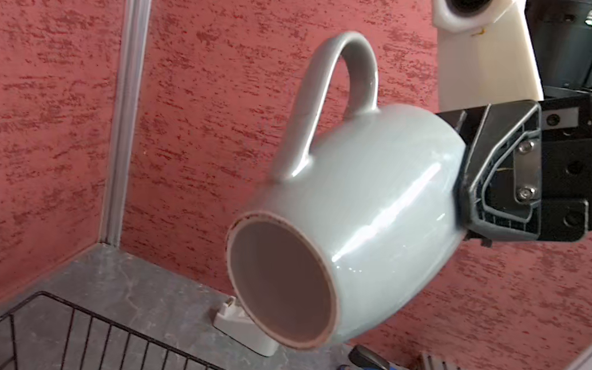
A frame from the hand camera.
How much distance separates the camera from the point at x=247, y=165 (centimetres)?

78.7

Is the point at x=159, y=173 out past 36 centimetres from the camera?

yep

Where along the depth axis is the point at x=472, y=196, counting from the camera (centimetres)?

15.8

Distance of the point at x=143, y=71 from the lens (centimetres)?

77.9

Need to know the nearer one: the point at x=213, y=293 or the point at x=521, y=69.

point at x=521, y=69

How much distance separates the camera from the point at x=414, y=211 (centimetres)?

14.2

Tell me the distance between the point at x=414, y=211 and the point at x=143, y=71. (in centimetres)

76.3

